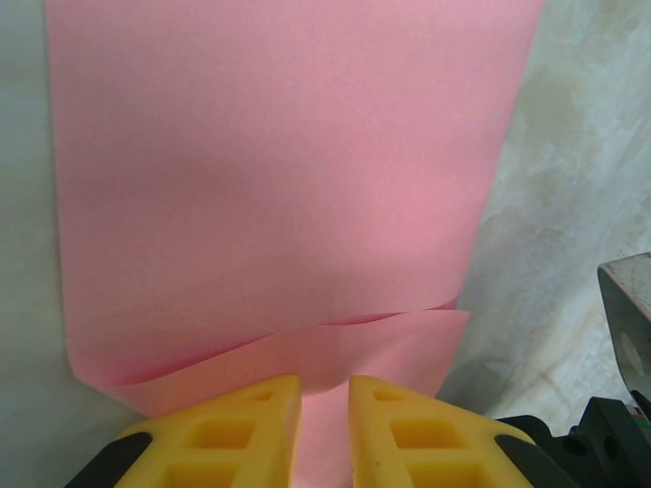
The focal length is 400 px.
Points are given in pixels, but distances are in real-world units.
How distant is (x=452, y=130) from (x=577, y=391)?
9.46 inches

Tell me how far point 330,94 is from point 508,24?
0.174 ft

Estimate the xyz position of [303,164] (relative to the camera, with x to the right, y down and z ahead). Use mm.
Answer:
(-3, -15, 74)

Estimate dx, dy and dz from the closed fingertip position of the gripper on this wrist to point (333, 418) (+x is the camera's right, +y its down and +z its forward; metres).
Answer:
(0.003, 0.012, 0.013)

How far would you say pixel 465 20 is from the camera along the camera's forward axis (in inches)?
3.30

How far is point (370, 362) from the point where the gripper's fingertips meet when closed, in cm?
1.8

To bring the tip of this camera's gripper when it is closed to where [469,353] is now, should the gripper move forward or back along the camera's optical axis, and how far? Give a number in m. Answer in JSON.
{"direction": "forward", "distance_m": 0.048}

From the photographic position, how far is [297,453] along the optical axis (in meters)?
0.103

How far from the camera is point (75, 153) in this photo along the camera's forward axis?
0.170 feet

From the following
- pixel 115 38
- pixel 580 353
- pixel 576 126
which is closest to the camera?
pixel 115 38

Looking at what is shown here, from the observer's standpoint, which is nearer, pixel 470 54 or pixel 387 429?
pixel 387 429

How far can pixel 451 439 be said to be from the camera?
0.067m

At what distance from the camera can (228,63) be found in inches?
2.33

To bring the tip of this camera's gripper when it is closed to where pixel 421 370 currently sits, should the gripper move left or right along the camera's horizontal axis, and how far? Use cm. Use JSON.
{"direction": "right", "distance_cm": 3.1}

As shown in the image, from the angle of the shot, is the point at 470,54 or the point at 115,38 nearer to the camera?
the point at 115,38

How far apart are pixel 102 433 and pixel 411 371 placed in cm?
8.3

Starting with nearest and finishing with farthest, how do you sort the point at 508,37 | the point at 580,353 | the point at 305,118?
1. the point at 305,118
2. the point at 508,37
3. the point at 580,353

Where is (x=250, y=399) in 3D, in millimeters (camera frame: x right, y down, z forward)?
(-13, 29, 77)

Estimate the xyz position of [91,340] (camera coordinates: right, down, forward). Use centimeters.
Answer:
(-3.5, 1.4, 6.1)

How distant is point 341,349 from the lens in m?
0.097

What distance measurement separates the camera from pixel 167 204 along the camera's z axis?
2.42 inches

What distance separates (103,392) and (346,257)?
0.172 feet

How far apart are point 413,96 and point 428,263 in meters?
0.044

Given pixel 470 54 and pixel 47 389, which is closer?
pixel 47 389

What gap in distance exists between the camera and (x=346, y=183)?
81mm

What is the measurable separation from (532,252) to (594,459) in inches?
2.62

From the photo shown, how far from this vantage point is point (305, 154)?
7.3cm
